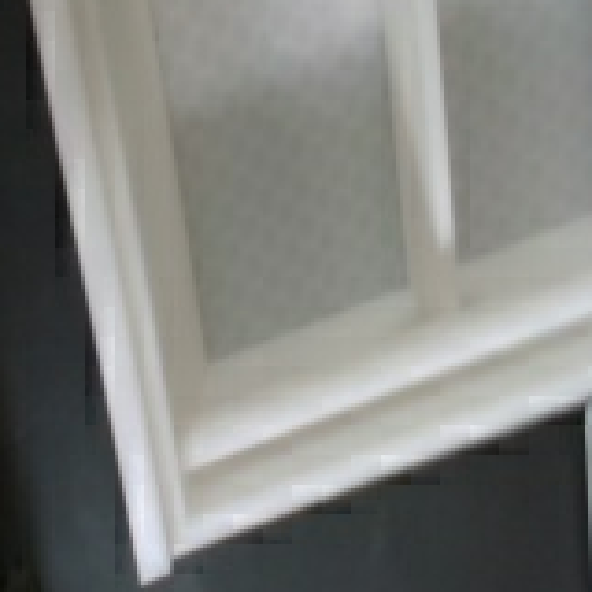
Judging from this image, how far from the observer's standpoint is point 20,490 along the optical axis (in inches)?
7.13

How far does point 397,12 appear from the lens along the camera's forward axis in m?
0.16

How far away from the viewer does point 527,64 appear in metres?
0.17

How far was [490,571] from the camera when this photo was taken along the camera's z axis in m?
0.20

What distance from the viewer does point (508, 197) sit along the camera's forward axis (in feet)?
0.57

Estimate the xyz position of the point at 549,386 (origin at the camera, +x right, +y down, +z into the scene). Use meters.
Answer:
(0.052, 0.011, 0.121)

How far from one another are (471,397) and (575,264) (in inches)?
2.43

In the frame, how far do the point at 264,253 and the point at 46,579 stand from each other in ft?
0.30

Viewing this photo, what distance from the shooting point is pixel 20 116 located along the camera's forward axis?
0.16 meters

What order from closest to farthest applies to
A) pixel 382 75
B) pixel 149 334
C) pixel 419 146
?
pixel 149 334
pixel 419 146
pixel 382 75

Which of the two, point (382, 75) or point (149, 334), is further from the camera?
point (382, 75)

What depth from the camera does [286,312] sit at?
175 millimetres

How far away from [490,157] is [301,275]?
0.06 meters

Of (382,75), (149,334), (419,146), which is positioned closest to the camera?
(149,334)

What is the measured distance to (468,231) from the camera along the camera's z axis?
17.5 centimetres

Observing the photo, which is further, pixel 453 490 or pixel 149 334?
pixel 453 490

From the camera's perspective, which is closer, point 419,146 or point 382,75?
point 419,146

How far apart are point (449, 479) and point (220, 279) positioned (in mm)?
82

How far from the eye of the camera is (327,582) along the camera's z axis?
0.628ft

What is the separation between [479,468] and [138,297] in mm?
121

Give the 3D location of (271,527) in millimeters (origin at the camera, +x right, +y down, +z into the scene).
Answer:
(-8, 42, 187)

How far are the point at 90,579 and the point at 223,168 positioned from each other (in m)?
0.09

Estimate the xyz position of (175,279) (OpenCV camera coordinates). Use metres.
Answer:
(-0.030, -0.002, 0.147)
